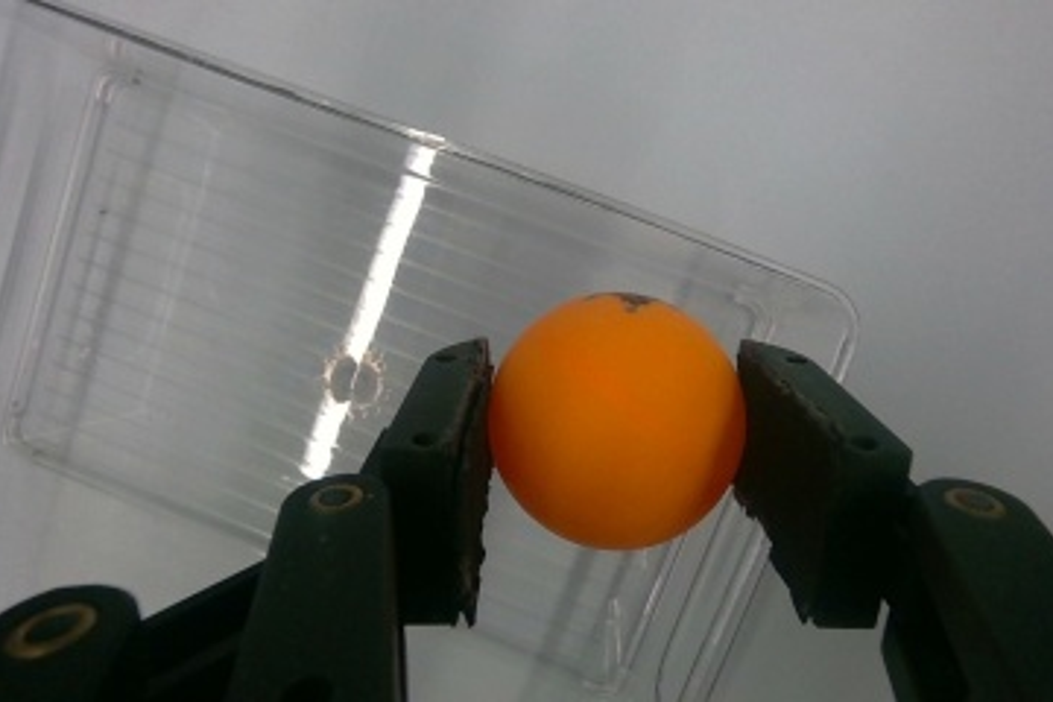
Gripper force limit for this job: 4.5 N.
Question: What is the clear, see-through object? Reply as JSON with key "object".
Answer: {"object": "plastic container"}

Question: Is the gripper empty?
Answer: No, it's holding something.

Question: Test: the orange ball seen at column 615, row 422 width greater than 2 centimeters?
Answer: Yes.

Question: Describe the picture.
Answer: A dark two-fingered gripper holds an orange ball above a clear plastic container on a pale grey surface.

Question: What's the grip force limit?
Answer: The gripper force limit is 4.5 N.

